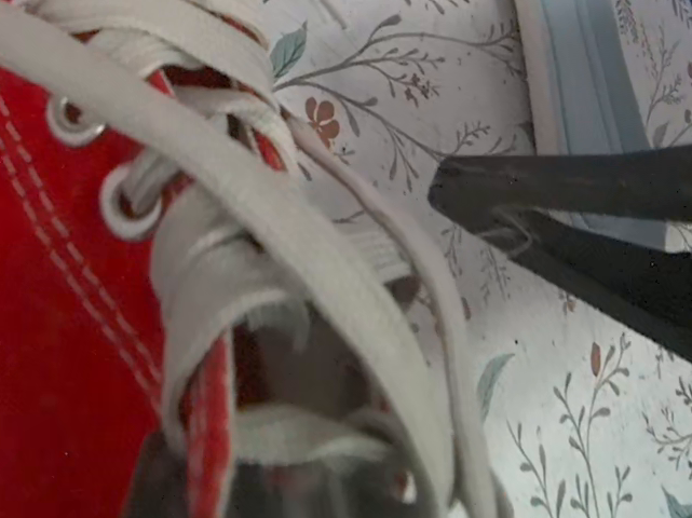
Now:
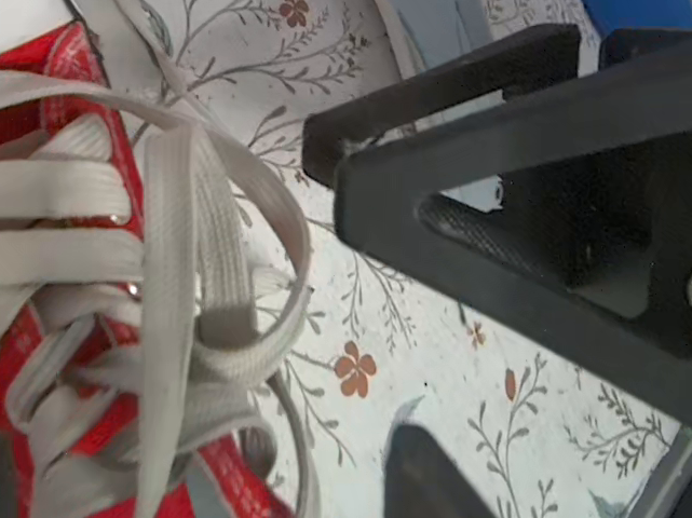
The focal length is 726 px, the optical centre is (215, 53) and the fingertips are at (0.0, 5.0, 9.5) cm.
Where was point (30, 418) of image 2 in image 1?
[149, 212]
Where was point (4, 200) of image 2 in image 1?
out of view
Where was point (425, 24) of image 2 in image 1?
out of view
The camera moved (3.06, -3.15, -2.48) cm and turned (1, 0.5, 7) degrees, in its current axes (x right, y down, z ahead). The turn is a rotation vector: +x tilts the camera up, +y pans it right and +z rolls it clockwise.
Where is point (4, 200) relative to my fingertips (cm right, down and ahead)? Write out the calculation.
Same point in image 1: out of view, so can't triangulate
Depth by eye ≈ 14.6 cm
Right of the camera ≈ -4.2 cm
Down from the camera ≈ 2.8 cm
Offset = (right, down, depth) − fingertips = (-4.2, 2.8, 14.6) − (0.0, 5.0, 9.5) = (-4.2, -2.2, 5.1) cm
Between the fingers? no
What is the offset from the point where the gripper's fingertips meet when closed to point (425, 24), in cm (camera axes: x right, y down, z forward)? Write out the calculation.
Same point in image 1: out of view, so can't triangulate
Depth by eye ≈ 29.9 cm
Right of the camera = (x − centre x) × depth ÷ focal length = (425 − 215) × 29.9 ÷ 726 = 8.6 cm
Down from the camera = (y − centre y) × depth ÷ focal length = (24 − 53) × 29.9 ÷ 726 = -1.2 cm
Offset = (right, down, depth) − fingertips = (8.6, -1.2, 29.9) − (0.0, 5.0, 9.5) = (8.6, -6.2, 20.4) cm
Between the fingers? no
